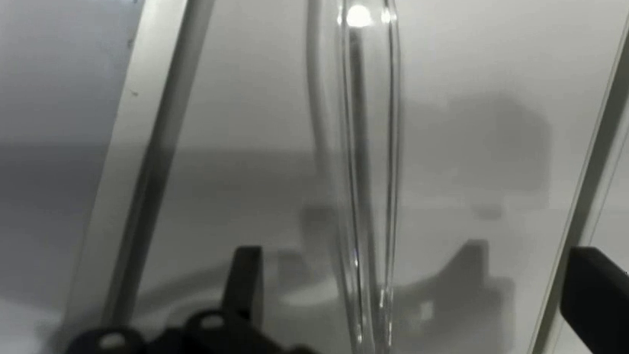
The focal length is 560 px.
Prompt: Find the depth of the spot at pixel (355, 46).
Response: Its depth is about 18.2cm.

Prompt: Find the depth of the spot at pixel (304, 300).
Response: Its depth is about 18.8cm.

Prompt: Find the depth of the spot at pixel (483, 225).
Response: Its depth is about 19.7cm.

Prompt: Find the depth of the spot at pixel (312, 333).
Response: Its depth is about 19.0cm.

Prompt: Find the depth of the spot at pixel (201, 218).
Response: Its depth is about 17.9cm.

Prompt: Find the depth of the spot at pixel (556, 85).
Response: Its depth is about 19.7cm.

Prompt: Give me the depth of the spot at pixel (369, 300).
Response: Estimated at 19.3cm.

